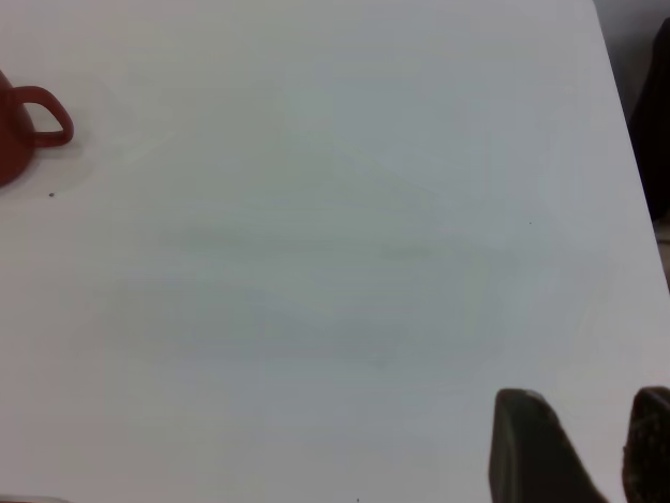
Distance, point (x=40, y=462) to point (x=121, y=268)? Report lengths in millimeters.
I get 151 mm.

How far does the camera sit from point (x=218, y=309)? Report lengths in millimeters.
497 mm or so.

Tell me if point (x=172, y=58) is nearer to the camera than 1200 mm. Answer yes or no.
Yes.

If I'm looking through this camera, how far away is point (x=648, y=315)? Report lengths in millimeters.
About 517 mm from the camera.

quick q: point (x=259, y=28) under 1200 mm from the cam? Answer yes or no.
Yes.

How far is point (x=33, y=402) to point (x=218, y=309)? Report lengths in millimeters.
Around 141 mm.

